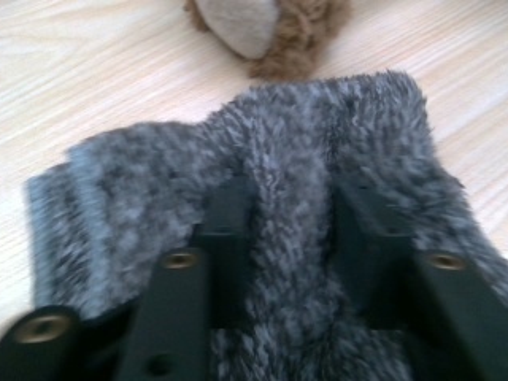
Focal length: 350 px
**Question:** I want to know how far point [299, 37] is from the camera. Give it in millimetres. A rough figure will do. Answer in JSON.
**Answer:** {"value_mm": 123}

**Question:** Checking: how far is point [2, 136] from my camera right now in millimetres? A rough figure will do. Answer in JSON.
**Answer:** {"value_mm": 135}

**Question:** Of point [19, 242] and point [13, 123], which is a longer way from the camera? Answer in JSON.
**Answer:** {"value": "point [13, 123]"}

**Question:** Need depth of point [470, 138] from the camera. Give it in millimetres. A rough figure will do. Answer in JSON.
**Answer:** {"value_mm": 130}

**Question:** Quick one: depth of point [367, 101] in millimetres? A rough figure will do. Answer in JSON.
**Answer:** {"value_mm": 114}

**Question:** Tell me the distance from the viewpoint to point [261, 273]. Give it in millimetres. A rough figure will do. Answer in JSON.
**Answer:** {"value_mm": 89}

